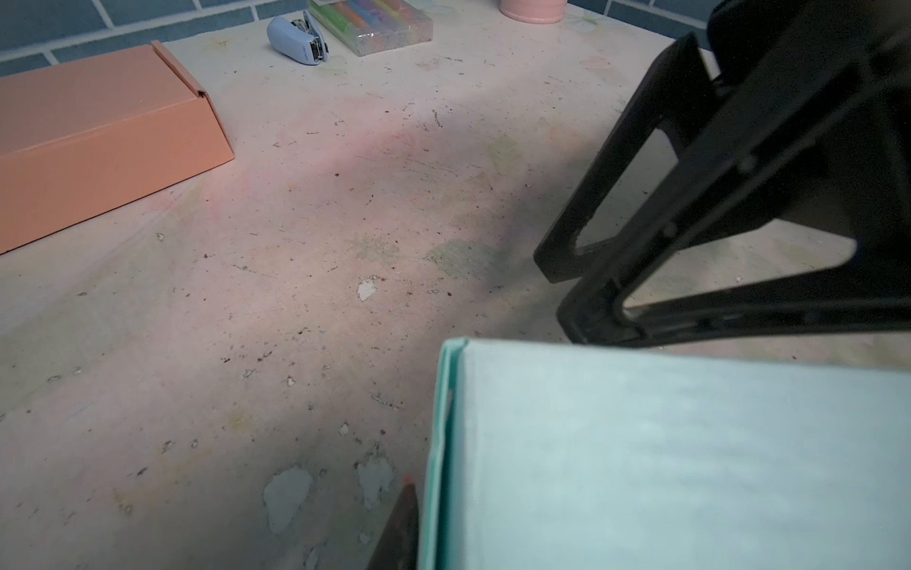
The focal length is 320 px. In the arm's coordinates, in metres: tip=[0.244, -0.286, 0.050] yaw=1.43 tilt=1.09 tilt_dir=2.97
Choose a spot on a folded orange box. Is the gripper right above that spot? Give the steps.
Folded orange box: at (98, 137)
Where the gripper would land: (434, 513)
Gap right in the picture ≈ -0.203 m
Gap up in the picture ≈ 0.179 m
Picture right, in the arm's axes = (cos(yaw), sin(yaw)) = (cos(1.43), sin(1.43)) = (0.140, 0.990)
Picture up, in the arm's axes = (-sin(yaw), cos(yaw)) = (-0.990, 0.140)
Move = gap right × picture right + gap up × picture up = -0.203 × (0.140, 0.990) + 0.179 × (-0.990, 0.140) = (-0.206, -0.176) m
Goal = tip + move = (0.244, -0.286) + (-0.206, -0.176) = (0.038, -0.462) m
Distance to move = √((-0.206)² + (-0.176)²) = 0.271 m
Lined up (within 0.02 m)? 0.271 ≥ 0.02, so no
